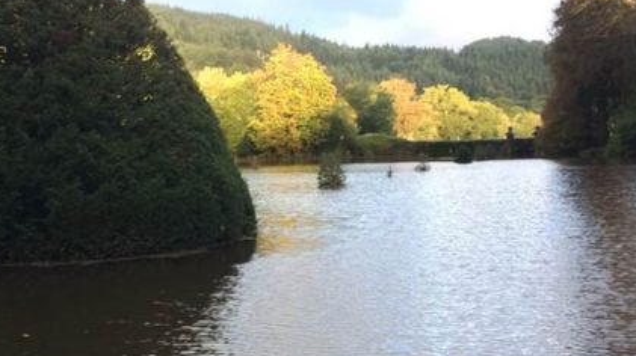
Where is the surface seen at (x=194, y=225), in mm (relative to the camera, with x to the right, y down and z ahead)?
(-1842, 708, 12437)

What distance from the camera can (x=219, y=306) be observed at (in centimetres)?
895

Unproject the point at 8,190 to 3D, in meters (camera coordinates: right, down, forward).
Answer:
(-4.27, 0.18, 11.34)

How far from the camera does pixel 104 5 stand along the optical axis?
12.9 m

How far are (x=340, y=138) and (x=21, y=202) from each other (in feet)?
184

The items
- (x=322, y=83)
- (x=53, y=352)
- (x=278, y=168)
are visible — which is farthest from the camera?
(x=322, y=83)

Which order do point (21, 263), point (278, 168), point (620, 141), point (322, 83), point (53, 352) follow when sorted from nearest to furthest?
1. point (53, 352)
2. point (21, 263)
3. point (620, 141)
4. point (278, 168)
5. point (322, 83)

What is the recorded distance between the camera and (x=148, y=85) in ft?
41.9

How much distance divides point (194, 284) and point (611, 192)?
13.8 m

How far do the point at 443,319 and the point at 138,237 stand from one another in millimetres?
5269

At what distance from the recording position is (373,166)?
44.6m

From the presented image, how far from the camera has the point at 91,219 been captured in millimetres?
11634

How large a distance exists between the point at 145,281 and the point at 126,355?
344cm

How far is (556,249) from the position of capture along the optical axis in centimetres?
1243

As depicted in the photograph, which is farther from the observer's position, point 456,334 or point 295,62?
point 295,62

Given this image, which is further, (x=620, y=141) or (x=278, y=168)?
(x=278, y=168)

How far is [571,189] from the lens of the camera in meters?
22.8

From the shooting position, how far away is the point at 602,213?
1661 cm

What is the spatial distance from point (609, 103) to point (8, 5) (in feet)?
142

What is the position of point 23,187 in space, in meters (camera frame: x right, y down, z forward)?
(-4.10, 0.14, 11.45)

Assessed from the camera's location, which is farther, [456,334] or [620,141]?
[620,141]

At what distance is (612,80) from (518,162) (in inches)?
301

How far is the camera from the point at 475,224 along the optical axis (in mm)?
16093
